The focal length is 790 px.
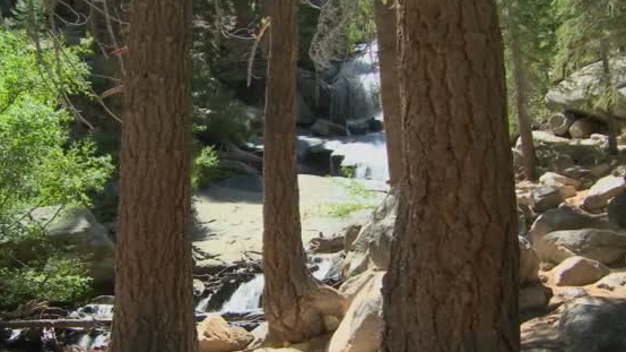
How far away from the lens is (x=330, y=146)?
87.4 ft

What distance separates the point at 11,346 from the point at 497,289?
922cm

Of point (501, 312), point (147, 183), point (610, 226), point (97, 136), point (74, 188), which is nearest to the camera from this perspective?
point (501, 312)

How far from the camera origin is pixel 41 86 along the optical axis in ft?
39.8

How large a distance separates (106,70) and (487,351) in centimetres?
1891

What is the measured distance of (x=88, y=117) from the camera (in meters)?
21.3

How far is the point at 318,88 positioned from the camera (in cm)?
2991

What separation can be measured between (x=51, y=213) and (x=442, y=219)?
1011cm

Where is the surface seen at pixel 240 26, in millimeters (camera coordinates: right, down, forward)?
(-2641, -5406, 28747)

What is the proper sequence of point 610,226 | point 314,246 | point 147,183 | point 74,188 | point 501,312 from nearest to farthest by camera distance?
point 501,312
point 147,183
point 610,226
point 74,188
point 314,246

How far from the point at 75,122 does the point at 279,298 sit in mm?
13670

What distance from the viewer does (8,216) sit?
1075 centimetres

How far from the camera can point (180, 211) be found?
245 inches

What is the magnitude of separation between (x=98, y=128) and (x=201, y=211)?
3.72 m

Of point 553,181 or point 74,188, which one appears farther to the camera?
point 553,181

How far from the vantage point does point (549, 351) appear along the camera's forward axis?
4257 millimetres

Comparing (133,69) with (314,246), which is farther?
(314,246)

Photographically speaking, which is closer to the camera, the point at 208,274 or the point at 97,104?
the point at 208,274

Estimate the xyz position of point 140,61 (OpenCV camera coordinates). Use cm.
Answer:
(-133, -88, 613)

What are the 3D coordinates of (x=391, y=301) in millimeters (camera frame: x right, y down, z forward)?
(380, 607, 3823)

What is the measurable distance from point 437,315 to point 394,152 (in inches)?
276

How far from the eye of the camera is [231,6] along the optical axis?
26280mm

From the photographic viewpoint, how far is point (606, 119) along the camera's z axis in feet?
64.2
